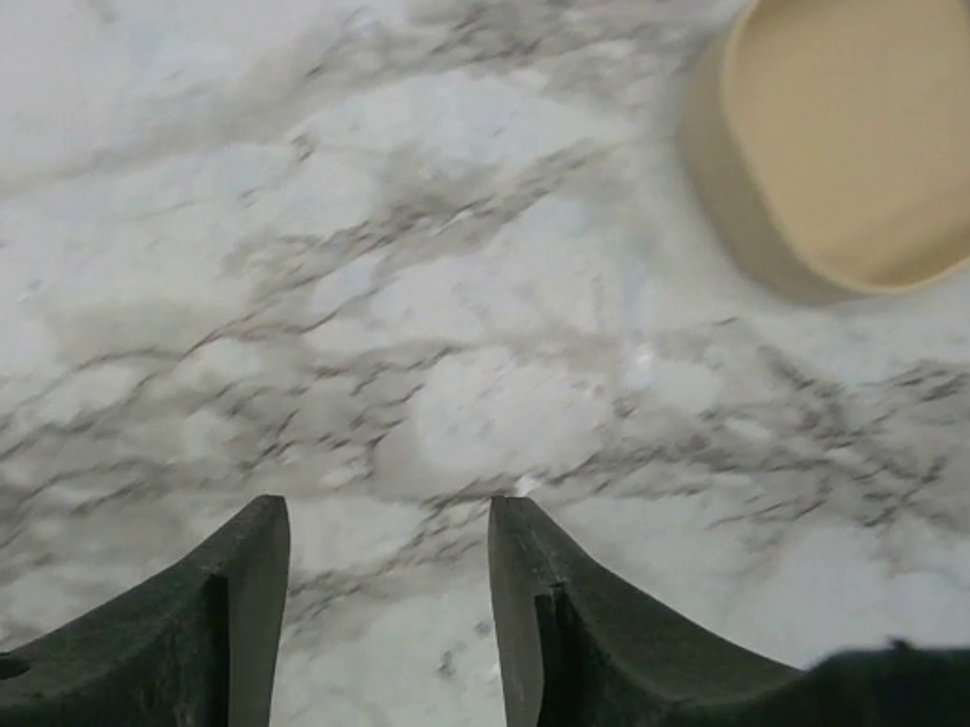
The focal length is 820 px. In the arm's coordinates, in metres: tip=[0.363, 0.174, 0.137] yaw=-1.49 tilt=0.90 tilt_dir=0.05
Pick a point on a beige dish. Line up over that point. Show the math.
Beige dish: at (863, 194)
Spot straight below the gripper: (385, 476)
Error right in the picture ≈ 0.163 m
Error up in the picture ≈ 0.095 m
Picture right, in the arm's axes = (cos(yaw), sin(yaw)) = (cos(-1.49), sin(-1.49)) = (0.081, -0.997)
Picture up, in the arm's axes = (-sin(yaw), cos(yaw)) = (0.997, 0.081)
Move = error right * picture right + error up * picture up = 0.163 * (0.081, -0.997) + 0.095 * (0.997, 0.081) = (0.108, -0.155) m
Target = tip + move = (0.363, 0.174) + (0.108, -0.155) = (0.471, 0.019) m
Distance to move = sqrt(0.108^2 + (-0.155)^2) = 0.189 m
Lined up already (within 0.02 m)? 0.189 >= 0.02, so no
